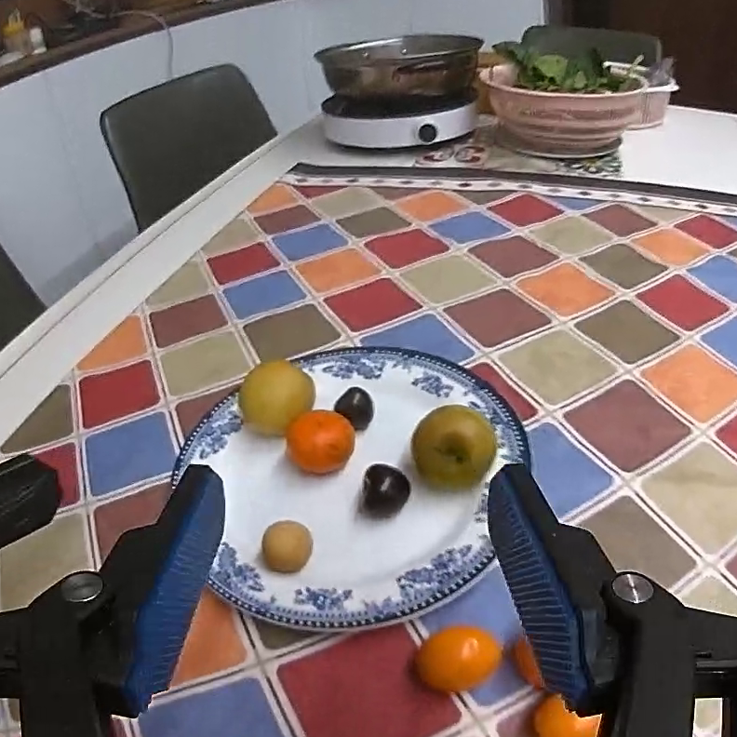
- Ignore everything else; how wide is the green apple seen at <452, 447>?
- About 46 mm
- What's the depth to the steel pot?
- About 698 mm
